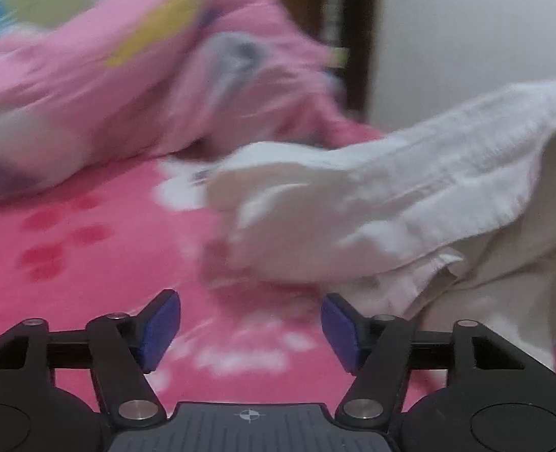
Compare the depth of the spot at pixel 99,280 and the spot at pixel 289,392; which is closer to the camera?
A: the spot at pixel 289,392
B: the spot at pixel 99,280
A: the spot at pixel 289,392
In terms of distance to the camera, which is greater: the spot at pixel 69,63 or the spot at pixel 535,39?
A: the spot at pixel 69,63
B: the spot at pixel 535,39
B: the spot at pixel 535,39
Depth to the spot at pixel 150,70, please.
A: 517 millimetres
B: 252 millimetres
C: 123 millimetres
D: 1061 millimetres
A: 517 millimetres
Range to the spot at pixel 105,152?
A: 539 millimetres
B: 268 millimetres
A: 539 millimetres
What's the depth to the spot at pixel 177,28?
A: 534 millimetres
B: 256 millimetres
A: 534 millimetres
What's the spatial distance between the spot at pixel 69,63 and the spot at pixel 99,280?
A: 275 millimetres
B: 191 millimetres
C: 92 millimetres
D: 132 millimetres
A: 275 millimetres
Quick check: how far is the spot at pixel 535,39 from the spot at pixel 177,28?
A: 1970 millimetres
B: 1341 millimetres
B: 1341 millimetres
